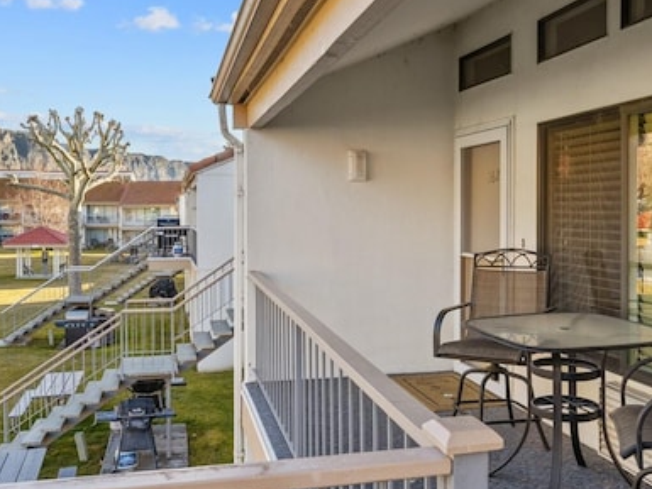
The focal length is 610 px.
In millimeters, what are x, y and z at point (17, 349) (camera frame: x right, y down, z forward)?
(-8271, 2813, 15941)

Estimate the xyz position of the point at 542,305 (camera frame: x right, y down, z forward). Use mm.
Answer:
(1411, 397, 4084)

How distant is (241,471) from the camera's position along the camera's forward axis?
1311 mm

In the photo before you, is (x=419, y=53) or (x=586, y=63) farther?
(x=419, y=53)

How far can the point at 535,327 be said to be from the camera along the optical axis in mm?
3214

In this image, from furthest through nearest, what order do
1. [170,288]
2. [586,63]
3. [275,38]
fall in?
[170,288] > [586,63] > [275,38]

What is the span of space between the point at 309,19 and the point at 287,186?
2.32 meters

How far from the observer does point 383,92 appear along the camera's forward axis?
5446mm

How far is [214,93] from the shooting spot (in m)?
4.91

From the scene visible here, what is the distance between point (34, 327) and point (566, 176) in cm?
1610

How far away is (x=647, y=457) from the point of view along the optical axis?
3389mm

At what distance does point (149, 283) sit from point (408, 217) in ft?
47.5

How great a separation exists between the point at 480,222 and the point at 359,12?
359 centimetres

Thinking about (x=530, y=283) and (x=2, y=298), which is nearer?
(x=530, y=283)

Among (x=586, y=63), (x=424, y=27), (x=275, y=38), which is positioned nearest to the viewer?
(x=275, y=38)

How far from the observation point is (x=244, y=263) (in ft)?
17.3

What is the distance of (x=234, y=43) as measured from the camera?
12.1 feet

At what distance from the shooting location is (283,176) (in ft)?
17.0

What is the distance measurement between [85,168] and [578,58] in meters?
19.0

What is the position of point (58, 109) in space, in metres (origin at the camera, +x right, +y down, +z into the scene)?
(-8.89, -4.50, 19.68)

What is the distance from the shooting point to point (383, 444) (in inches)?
144

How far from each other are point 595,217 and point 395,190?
192 cm

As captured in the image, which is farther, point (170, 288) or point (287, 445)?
point (170, 288)
